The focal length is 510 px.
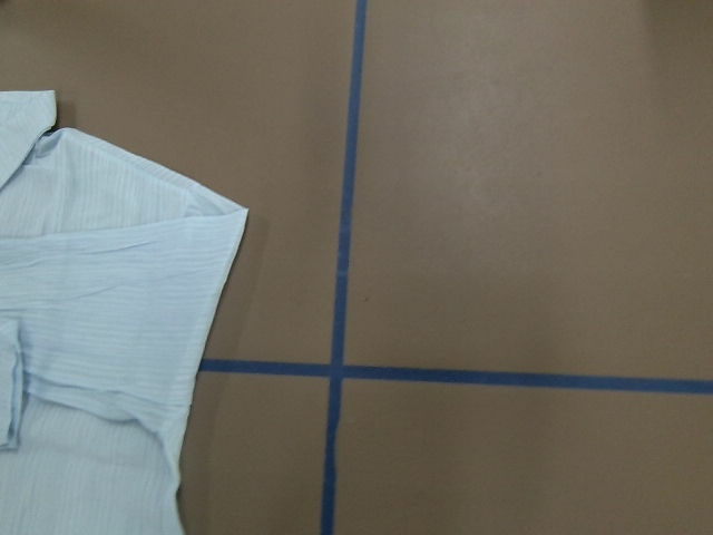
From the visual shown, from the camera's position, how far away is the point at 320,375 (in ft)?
1.308

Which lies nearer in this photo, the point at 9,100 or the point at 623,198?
the point at 623,198

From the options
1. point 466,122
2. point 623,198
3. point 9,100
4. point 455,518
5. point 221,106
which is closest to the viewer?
point 455,518

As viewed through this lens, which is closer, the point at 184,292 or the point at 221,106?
the point at 184,292

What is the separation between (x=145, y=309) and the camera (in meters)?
0.430

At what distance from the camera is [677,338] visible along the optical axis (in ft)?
1.215

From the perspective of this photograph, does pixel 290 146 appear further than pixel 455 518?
Yes

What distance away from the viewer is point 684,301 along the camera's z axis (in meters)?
0.376

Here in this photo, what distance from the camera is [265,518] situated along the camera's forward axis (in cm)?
37.6

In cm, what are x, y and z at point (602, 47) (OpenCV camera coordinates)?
(20.8, -18.6, 43.8)

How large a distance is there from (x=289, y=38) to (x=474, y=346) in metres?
0.328

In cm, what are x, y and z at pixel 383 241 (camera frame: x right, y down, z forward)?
(2.1, -2.0, 42.0)

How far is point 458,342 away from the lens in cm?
39.1

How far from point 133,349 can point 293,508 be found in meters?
0.181

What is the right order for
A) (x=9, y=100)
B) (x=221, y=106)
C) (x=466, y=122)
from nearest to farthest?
(x=466, y=122), (x=221, y=106), (x=9, y=100)

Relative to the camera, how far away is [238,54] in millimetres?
488

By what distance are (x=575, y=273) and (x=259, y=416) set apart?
265mm

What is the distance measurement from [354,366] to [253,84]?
0.902ft

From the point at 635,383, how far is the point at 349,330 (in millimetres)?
211

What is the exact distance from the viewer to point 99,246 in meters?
0.454

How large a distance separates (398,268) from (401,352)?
6.7 centimetres

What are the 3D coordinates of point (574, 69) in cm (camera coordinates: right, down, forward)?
(18.3, -16.6, 43.6)

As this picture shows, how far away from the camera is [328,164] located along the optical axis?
44.5cm
